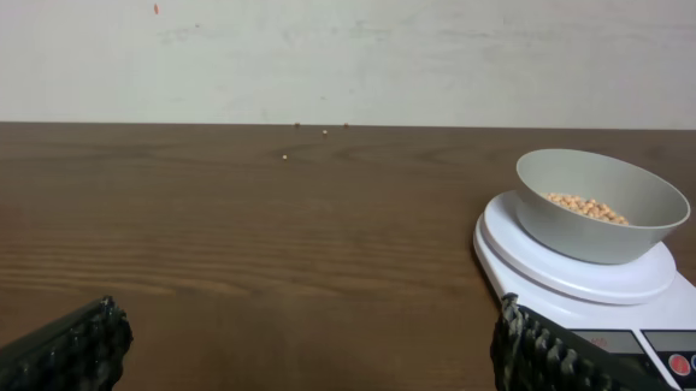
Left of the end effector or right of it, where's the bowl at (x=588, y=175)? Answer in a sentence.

In this image, the bowl at (x=588, y=175) sits on the gripper's right.

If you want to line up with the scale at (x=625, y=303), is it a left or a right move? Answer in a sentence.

Horizontally, the scale at (x=625, y=303) is offset from the gripper to the right.

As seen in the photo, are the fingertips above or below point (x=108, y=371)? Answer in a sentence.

In the photo, the fingertips are above point (x=108, y=371).

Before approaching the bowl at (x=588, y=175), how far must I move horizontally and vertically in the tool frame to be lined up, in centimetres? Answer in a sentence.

The in-plane displacement from the gripper axis to the bowl at (x=588, y=175) amounts to 25.1 centimetres to the right and 7.3 centimetres down.

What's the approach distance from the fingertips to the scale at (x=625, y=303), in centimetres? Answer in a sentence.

The approach-axis offset between the TCP and the scale at (x=625, y=303) is 14.1 centimetres.

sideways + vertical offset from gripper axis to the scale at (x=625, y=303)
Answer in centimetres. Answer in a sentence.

To center the scale at (x=625, y=303) on the tool axis, the gripper moves 22.3 centimetres to the right and 12.3 centimetres down.

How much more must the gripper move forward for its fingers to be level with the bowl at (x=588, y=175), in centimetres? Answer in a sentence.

In the pointing direction, the distance still to close between the jaws and the bowl at (x=588, y=175) is 25.4 centimetres.

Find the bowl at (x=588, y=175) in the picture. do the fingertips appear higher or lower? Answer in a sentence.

In the picture, the fingertips appear lower than the bowl at (x=588, y=175).

